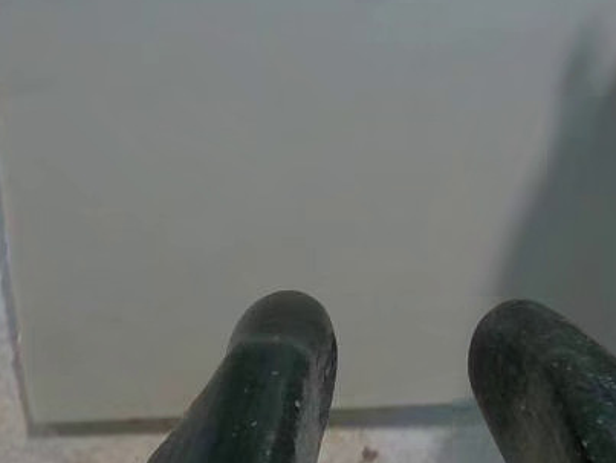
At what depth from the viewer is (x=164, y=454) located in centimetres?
6.6

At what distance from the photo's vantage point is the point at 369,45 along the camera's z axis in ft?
0.438

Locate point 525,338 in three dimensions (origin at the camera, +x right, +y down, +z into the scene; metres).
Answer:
(0.030, 0.015, 0.082)

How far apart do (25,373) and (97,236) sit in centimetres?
4.0

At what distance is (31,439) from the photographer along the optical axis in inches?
6.22

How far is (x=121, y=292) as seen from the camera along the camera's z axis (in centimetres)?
14.6

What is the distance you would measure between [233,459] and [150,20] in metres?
0.097

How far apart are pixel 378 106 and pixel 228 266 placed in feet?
0.162

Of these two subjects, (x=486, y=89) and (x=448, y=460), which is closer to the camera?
(x=486, y=89)

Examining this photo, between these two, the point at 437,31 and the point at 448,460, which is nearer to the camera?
the point at 437,31

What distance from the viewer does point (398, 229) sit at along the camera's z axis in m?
0.145

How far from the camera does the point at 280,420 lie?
0.065 metres

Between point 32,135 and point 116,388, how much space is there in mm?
62

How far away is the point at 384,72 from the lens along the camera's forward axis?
135 mm

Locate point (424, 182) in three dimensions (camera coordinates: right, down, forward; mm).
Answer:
(27, -11, 142)

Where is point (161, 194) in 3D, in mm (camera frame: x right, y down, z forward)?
(-32, -8, 140)

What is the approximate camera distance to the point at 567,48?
0.136 m

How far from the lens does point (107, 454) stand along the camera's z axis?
16.1 centimetres

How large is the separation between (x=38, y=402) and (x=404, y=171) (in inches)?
4.11

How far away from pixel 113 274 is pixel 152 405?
0.119 feet
